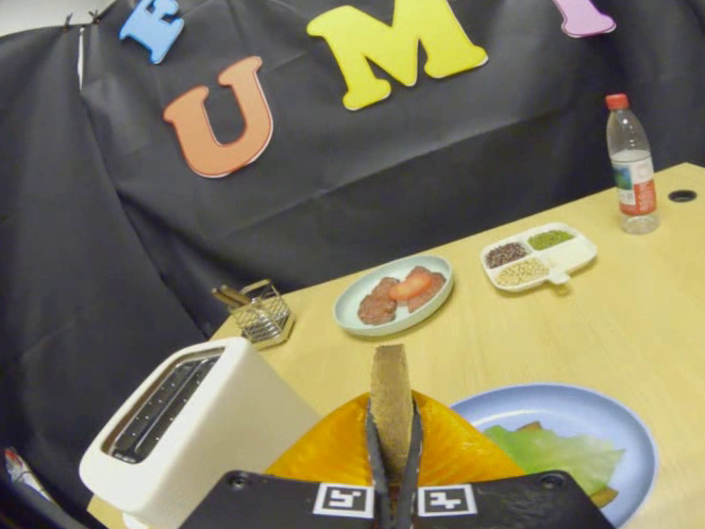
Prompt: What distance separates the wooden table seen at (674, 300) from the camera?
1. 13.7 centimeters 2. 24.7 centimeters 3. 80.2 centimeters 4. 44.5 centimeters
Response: 2

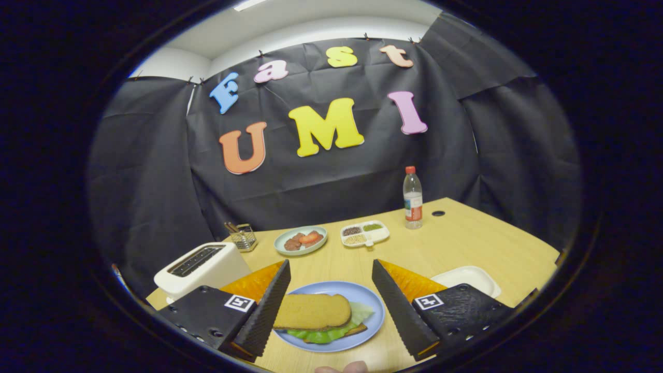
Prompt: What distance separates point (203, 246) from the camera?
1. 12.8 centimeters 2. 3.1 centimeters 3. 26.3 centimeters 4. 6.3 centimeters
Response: 3

